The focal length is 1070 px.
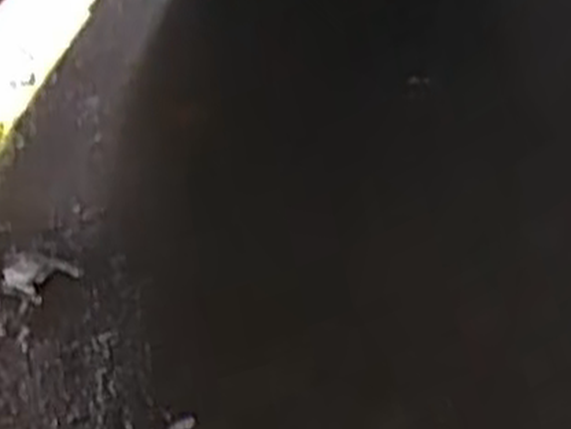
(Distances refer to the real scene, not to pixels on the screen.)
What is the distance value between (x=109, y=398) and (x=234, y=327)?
0.132 m

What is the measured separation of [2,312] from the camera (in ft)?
3.586

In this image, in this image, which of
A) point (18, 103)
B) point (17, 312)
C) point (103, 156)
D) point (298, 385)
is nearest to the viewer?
point (298, 385)

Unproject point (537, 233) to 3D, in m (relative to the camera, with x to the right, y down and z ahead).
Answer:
(0.274, 0.020, 1.149)

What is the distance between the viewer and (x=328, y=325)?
1013 mm

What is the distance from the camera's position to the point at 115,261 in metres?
1.179

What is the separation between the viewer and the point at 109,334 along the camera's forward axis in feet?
3.365

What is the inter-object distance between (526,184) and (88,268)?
1.630 feet

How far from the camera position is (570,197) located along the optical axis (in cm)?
118.0

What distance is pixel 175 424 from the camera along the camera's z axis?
3.204 ft

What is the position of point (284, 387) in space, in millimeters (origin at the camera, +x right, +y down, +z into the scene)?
(0, 157, 977)

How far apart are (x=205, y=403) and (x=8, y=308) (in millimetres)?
246

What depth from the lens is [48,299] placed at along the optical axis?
1119 mm

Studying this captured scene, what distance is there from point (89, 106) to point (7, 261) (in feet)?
1.118

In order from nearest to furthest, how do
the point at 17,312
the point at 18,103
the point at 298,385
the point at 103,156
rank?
the point at 298,385
the point at 17,312
the point at 103,156
the point at 18,103

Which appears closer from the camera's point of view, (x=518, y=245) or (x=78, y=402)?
(x=78, y=402)

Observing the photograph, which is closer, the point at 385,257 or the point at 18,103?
the point at 385,257

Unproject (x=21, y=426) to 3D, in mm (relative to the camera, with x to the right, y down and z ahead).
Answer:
(-234, 188, 968)

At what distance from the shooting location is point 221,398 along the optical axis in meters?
0.985

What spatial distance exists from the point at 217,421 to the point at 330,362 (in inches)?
4.53

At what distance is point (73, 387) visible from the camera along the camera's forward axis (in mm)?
1005

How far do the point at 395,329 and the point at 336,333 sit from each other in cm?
5.6

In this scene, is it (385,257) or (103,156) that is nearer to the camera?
(385,257)
